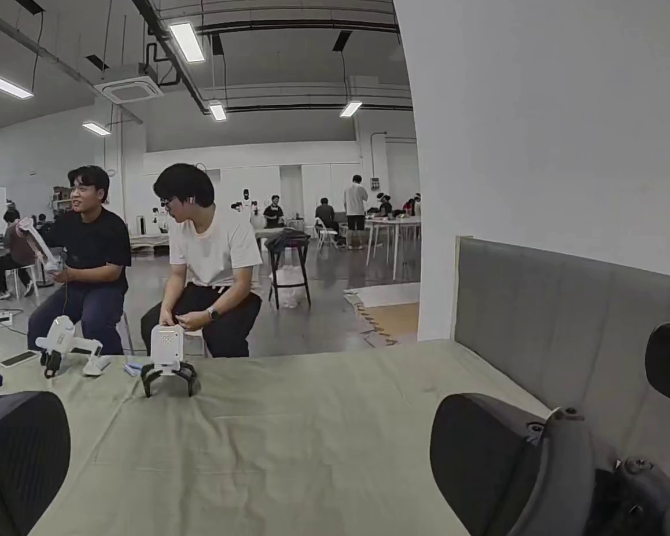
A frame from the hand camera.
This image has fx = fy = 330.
(1) Which is closest to the camera between the spot at pixel <216, 27> and the spot at pixel <350, 506>?
1) the spot at pixel <216, 27>
2) the spot at pixel <350, 506>
Solution: 2
(2) Roughly how far is the spot at pixel <350, 506> from the spot at pixel <109, 88> in the actual scene?
1) 619.1 cm
2) 2731.9 cm
3) 1300.5 cm
Solution: 1
(3) which is deeper the spot at pixel <109, 88> or the spot at pixel <486, 294>
1) the spot at pixel <486, 294>
2) the spot at pixel <109, 88>
Solution: 2
(4) What's the distance to the spot at pixel <211, 257> from the camera position?
1) 220.7 cm
2) 139.6 cm
3) 348.8 cm
4) 88.3 cm
Solution: 2
(5) How far away does the spot at pixel <145, 402> sit from the point where this was shot?
1) 36.6 cm
2) 18.2 cm
3) 148.7 cm
4) 73.8 cm
Solution: 4
